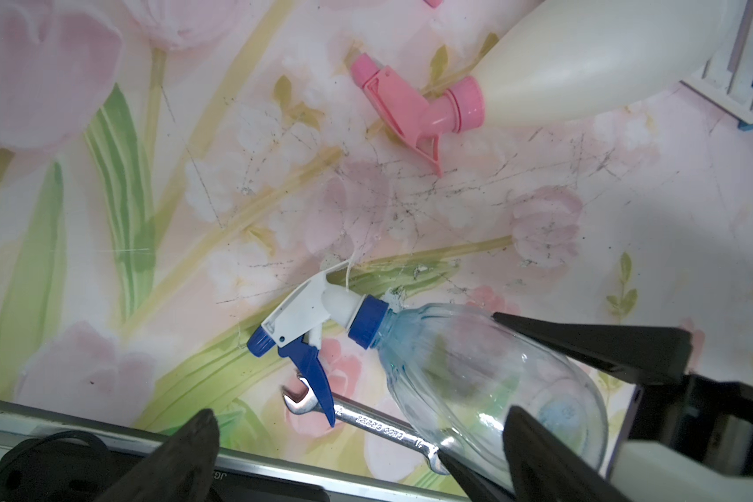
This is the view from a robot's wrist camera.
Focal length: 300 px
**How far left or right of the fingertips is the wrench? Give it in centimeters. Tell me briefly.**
0.4 centimetres left.

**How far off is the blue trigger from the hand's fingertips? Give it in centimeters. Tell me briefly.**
It's 10.2 centimetres.

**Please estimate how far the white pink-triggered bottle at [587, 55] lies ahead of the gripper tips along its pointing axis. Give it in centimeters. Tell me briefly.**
Around 13.5 centimetres forward.

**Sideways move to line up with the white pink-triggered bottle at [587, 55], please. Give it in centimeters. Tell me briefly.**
That's 12.9 centimetres right.

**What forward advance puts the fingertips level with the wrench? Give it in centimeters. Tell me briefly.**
The wrench: 8.2 centimetres.

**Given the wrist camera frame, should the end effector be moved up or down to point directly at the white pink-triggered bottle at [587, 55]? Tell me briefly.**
That's a move up.

